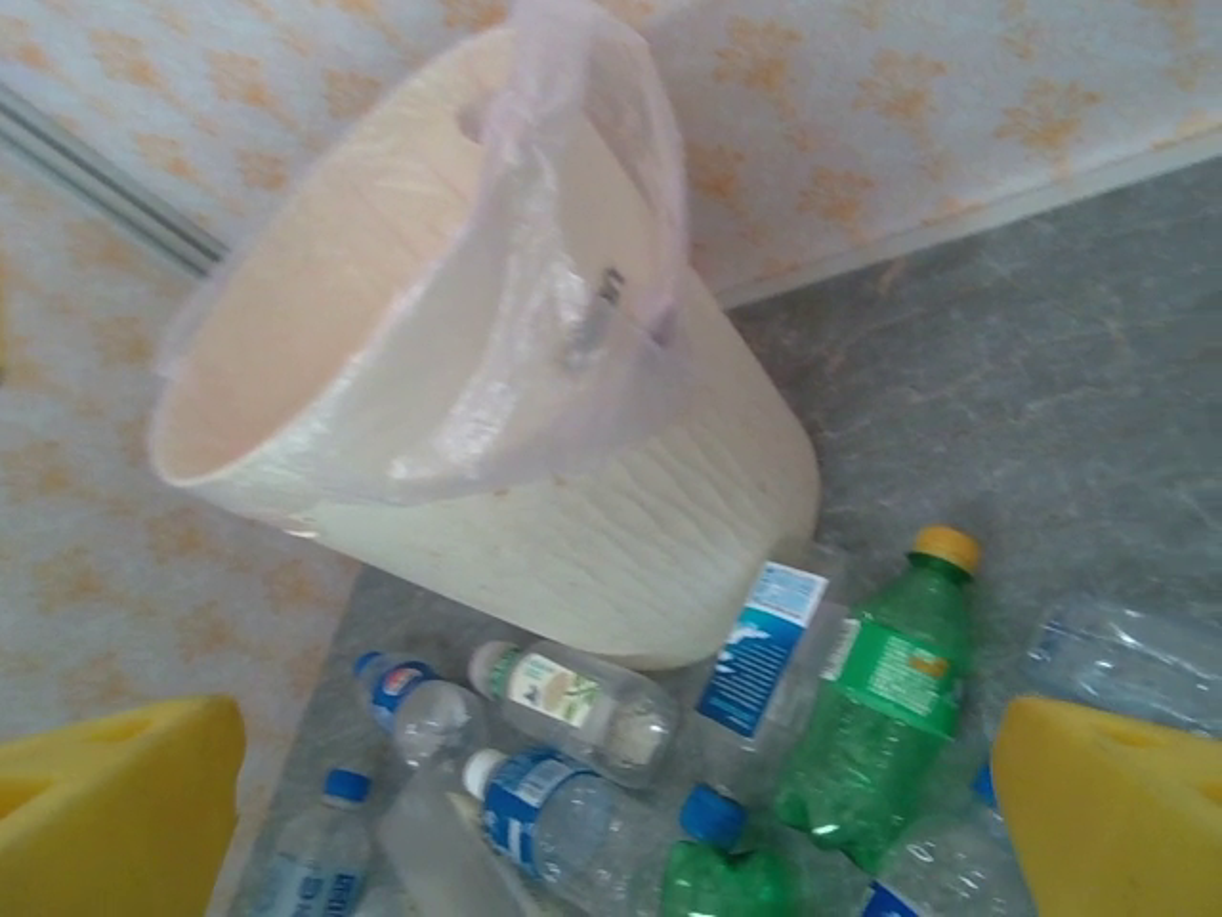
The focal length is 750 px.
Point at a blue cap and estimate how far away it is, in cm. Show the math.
Pixel: (711, 816)
Endpoints: (684, 803), (742, 832)
Apparent span = √((742 − 684)² + (832 − 803)²) = 65 px
True span ≈ 3.1 cm
Depth = focal length × true span / apparent span = 750 × 3.1 / 65 = 35.8 cm
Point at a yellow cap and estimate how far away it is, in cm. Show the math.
Pixel: (944, 543)
Endpoints: (919, 534), (977, 557)
Apparent span = √((977 − 919)² + (557 − 534)²) = 62 px
True span ≈ 2.9 cm
Depth = focal length × true span / apparent span = 750 × 2.9 / 62 = 35.1 cm
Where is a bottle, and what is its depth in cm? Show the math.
Pixel: (884, 715)
Endpoints: (824, 848), (962, 535)
Apparent span = √((962 − 824)² + (848 − 535)²) = 342 px
True span ≈ 15.8 cm
Depth = focal length × true span / apparent span = 750 × 15.8 / 342 = 34.6 cm
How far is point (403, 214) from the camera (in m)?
0.474
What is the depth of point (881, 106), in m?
0.491
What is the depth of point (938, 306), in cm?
49.2
